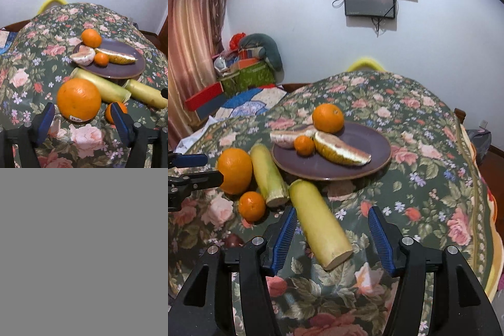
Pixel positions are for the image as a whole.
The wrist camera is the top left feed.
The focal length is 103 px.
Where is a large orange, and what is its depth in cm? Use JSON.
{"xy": [78, 98], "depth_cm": 13.0}
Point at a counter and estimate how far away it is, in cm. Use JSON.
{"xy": [29, 63], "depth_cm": 21.4}
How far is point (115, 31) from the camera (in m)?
0.405
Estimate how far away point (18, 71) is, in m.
0.194
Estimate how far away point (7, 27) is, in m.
0.616
